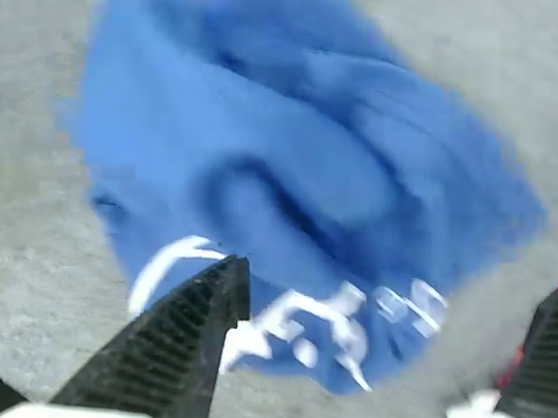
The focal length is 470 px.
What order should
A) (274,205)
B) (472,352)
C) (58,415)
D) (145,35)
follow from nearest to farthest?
1. (58,415)
2. (145,35)
3. (274,205)
4. (472,352)

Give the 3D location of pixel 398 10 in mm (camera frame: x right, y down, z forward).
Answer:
(46, -76, 181)

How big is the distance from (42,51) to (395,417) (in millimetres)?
256

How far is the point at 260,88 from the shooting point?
0.629ft

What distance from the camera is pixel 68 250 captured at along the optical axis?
227 millimetres

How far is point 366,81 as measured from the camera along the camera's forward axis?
7.53 inches

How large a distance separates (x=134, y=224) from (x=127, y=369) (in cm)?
13.9

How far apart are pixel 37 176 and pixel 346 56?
0.145 metres

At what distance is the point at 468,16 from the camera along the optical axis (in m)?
0.181

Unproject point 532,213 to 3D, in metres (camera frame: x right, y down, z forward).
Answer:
(0.115, 0.002, 0.214)

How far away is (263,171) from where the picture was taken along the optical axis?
205 mm

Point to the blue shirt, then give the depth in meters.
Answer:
(295, 182), 0.208 meters

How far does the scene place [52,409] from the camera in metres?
0.076

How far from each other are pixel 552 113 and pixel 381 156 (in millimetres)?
71

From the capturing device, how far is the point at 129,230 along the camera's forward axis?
0.222 metres

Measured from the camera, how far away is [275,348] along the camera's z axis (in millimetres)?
249

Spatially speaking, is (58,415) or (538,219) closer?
(58,415)

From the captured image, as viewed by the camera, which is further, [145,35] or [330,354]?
[330,354]
